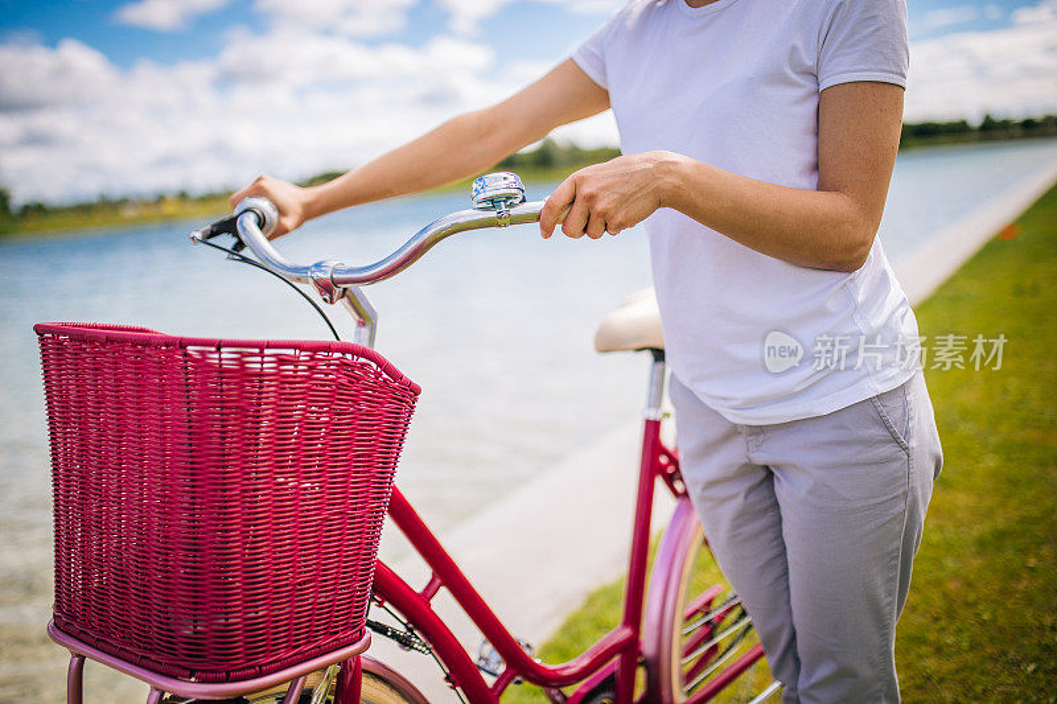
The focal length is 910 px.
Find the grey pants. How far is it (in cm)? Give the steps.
Position in the image: (817, 531)
Opposite edges: (798, 420), (848, 700)
Apparent span = √((848 - 798)² + (700 - 420)²) = 284 px
Actual span ≈ 39.3 cm
Distance from the camera = focal length × actual span / apparent span = 910 × 39.3 / 284 = 125.9 cm
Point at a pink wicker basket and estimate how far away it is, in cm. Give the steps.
Position in the image: (217, 493)
Opposite edges: (53, 458), (381, 530)
Apparent span = √((381 - 53)² + (530 - 458)²) = 336 px
Actual span ≈ 32.5 cm
Distance from the camera = focal length × actual span / apparent span = 910 × 32.5 / 336 = 88.0 cm
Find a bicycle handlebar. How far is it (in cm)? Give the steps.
Position in the image: (344, 278)
Opposite edges: (193, 241), (537, 217)
Apparent span = √((537 - 193)² + (241 - 217)²) = 345 px
Actual span ≈ 39.3 cm
Distance from the camera = focal length × actual span / apparent span = 910 × 39.3 / 345 = 103.7 cm
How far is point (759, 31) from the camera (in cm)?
110.2
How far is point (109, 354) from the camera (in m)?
0.872
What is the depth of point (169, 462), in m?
0.853
